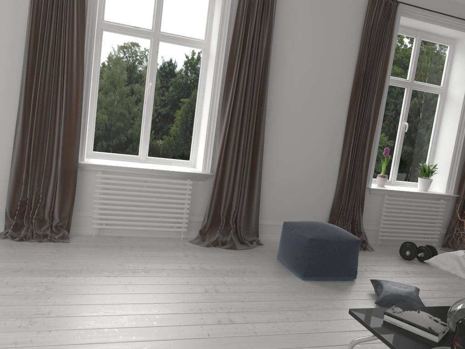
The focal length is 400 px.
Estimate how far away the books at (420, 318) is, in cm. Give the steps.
Edge pixels: (392, 307), (448, 329)
True size ≈ 30.1 cm
Size in the image = √((448 - 392)² + (329 - 307)²) = 60 px
Depth = focal length · true size / size in the image = 400 · 30.1 / 60 = 200.7 cm
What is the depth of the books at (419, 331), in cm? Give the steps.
Edge pixels: (383, 319), (447, 331)
True size ≈ 32.6 cm
Size in the image = √((447 - 383)² + (331 - 319)²) = 65 px
Depth = focal length · true size / size in the image = 400 · 32.6 / 65 = 200.6 cm
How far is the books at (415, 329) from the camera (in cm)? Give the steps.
Edge pixels: (385, 314), (442, 337)
True size ≈ 30.3 cm
Size in the image = √((442 - 385)² + (337 - 314)²) = 61 px
Depth = focal length · true size / size in the image = 400 · 30.3 / 61 = 198.7 cm
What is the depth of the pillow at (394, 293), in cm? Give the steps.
Edge pixels: (370, 279), (424, 306)
True size ≈ 46.2 cm
Size in the image = √((424 - 370)² + (306 - 279)²) = 60 px
Depth = focal length · true size / size in the image = 400 · 46.2 / 60 = 308.0 cm
